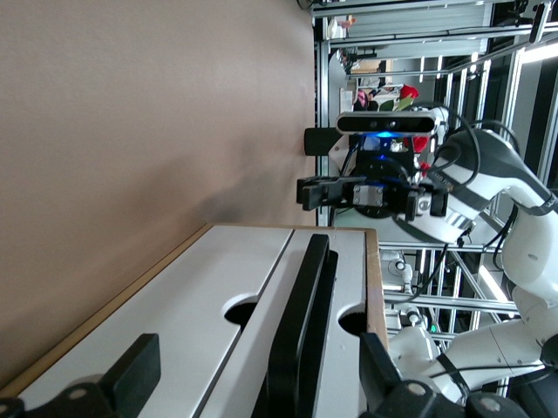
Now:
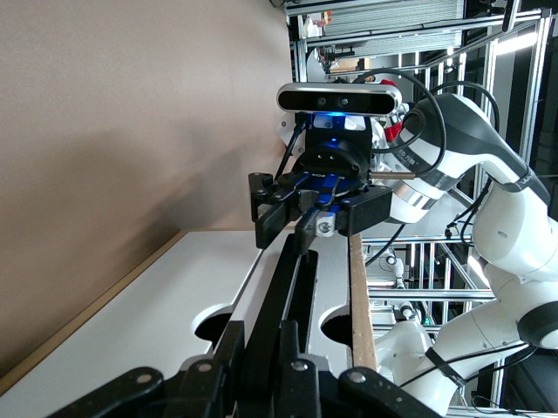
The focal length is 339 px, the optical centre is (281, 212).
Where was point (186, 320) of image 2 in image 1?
[216, 304]
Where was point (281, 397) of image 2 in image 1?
on the gripper
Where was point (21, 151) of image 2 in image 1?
[83, 145]
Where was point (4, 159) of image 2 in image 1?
[71, 152]
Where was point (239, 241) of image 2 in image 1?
[262, 237]
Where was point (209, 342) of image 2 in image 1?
[238, 326]
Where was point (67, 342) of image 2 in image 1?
[111, 317]
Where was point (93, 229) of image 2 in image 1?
[135, 217]
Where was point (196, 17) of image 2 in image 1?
[231, 22]
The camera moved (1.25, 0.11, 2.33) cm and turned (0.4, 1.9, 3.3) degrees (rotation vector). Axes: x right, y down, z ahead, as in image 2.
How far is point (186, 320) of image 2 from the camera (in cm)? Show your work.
In image 1: (216, 304)
Lens distortion: small
With the camera's turn undone = (216, 304) rotated by (-0.4, -1.9, -3.3) degrees = (210, 311)
Disparity in x = 210 - 186 = 24 px
Pixels from centre = 210 - 281 = -71 px
Depth = (focal length * move right - pixels from centre * move ahead) / disparity = (339 * 1.25 - (-71) * 2.33) / 24 = (423.75 - (-165.43)) / 24 = 589.18 / 24 = 24.5 cm
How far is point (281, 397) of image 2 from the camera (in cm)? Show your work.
In image 1: it moves with the camera, so can't triangulate
Estimated depth ≈ 9.3 cm
